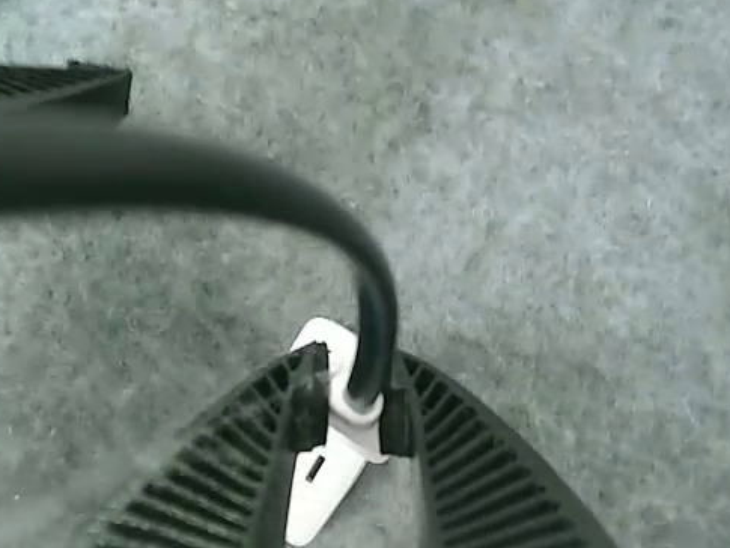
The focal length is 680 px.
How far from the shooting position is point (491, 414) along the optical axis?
0.361ft

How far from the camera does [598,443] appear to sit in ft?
0.599

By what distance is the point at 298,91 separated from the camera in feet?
0.678

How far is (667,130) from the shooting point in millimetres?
195

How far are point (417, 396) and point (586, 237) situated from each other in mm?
96

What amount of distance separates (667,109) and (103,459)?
18.9cm

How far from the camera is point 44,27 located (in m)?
0.218

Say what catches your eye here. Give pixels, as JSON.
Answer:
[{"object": "white two-prong plug", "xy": [328, 447]}]

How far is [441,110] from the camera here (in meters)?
0.202

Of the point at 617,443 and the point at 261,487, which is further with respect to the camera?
the point at 617,443

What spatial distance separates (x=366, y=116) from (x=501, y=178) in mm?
44

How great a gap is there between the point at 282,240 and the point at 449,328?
0.055m

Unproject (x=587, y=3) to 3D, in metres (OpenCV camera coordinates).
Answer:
(0.067, -0.082, 0.203)

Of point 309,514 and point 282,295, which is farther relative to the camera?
point 282,295

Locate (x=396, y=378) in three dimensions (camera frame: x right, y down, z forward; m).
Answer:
(0.006, 0.019, 0.125)

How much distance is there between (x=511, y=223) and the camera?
0.194 m

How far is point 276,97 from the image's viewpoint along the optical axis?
8.14 inches

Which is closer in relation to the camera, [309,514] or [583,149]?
[309,514]
